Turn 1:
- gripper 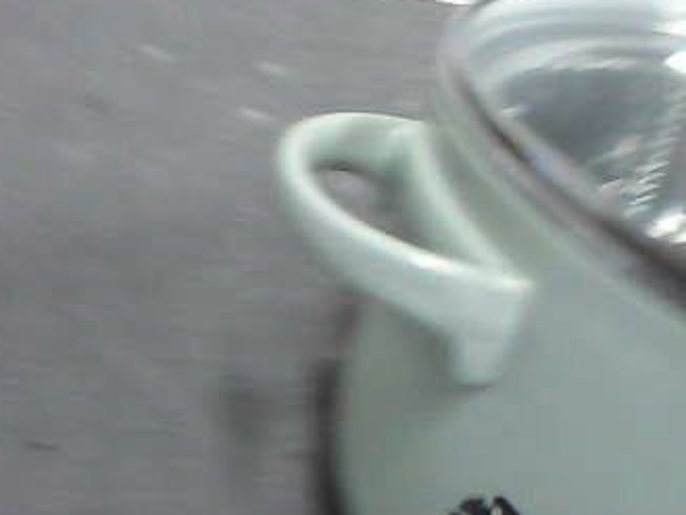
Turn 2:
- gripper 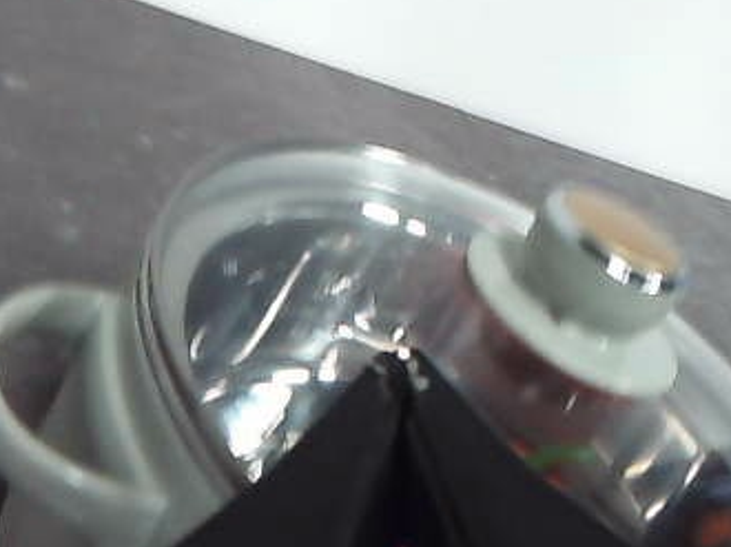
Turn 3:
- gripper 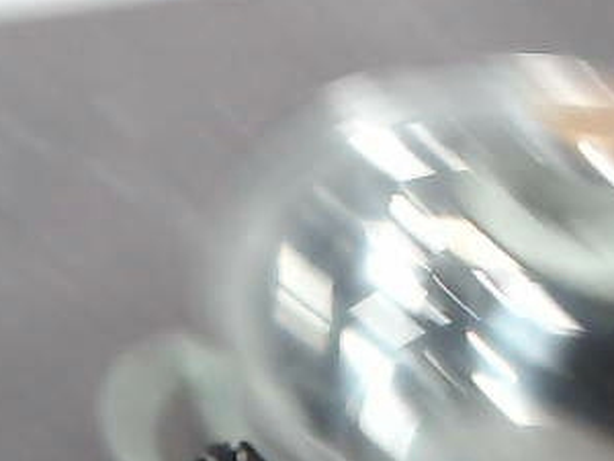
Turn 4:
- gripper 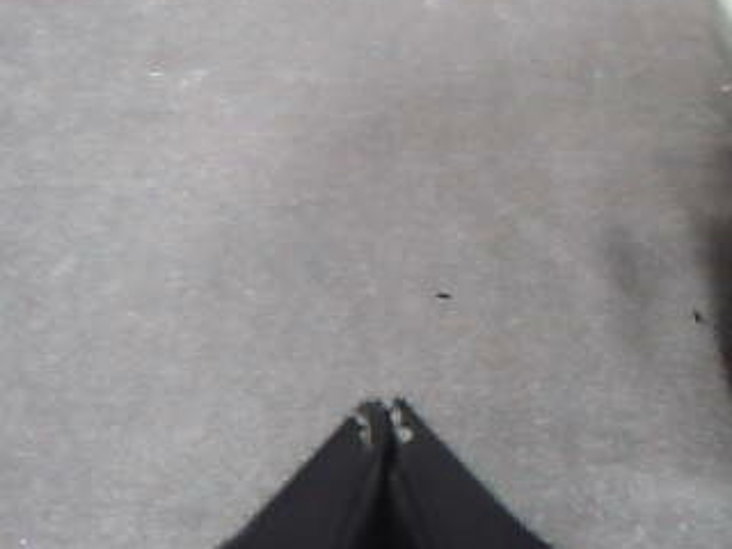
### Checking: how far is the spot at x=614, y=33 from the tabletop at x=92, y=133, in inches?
8.3

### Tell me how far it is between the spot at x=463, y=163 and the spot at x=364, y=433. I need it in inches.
9.5

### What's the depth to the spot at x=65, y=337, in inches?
11.4

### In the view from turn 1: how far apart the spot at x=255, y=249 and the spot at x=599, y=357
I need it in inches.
10.0

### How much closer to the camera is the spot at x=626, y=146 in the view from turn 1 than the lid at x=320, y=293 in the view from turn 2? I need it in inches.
2.5

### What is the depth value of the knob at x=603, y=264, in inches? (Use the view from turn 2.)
10.5

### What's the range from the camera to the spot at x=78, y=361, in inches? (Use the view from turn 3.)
18.3

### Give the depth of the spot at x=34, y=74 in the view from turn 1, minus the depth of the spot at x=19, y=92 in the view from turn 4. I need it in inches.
4.6

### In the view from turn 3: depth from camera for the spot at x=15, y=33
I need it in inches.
29.5

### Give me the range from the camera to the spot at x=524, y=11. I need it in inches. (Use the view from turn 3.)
30.3

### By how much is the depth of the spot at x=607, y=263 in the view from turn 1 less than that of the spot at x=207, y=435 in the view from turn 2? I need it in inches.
2.6

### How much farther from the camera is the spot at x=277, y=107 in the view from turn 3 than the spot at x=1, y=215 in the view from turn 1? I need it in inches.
11.0

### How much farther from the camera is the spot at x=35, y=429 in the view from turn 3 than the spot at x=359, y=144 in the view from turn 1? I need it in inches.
8.0

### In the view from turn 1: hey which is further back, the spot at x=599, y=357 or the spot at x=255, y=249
spot at x=255, y=249

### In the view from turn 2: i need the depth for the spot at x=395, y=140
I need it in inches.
31.3

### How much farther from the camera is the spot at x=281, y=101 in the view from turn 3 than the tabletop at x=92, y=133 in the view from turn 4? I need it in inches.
12.0

